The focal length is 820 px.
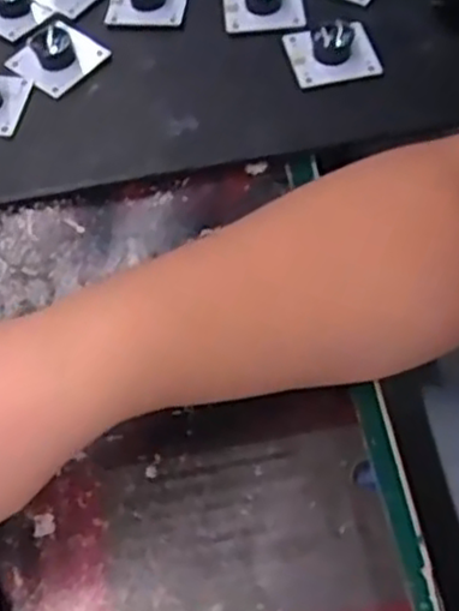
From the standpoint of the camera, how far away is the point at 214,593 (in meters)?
0.306

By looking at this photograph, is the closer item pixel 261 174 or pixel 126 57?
pixel 261 174

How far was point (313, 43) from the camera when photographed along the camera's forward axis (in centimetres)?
43.1

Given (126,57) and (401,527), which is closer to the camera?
(401,527)

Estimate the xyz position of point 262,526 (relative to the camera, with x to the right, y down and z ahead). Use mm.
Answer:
(13, 84, 317)

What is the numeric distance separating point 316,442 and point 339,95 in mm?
193

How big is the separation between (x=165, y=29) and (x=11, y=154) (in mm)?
117

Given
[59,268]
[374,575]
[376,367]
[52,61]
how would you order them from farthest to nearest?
1. [52,61]
2. [59,268]
3. [376,367]
4. [374,575]

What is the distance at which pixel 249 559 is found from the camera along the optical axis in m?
0.311

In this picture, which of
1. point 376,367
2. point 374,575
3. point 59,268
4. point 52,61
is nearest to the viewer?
point 374,575

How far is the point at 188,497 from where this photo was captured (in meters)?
0.325

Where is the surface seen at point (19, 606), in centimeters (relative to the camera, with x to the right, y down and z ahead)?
(-7.7, 11.1, 30.7)

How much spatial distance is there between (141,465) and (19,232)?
135mm

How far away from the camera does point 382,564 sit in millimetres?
305

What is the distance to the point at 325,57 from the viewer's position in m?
0.426

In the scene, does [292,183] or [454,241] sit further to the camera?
[292,183]

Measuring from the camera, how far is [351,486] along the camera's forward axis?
1.056 feet

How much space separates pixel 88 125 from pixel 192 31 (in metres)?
0.088

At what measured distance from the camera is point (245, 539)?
0.315m

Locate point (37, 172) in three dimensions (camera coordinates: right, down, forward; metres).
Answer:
(-0.096, -0.067, 0.410)

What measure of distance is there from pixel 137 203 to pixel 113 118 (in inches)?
2.13

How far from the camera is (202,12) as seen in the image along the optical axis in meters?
0.472

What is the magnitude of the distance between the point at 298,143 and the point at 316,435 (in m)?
0.155
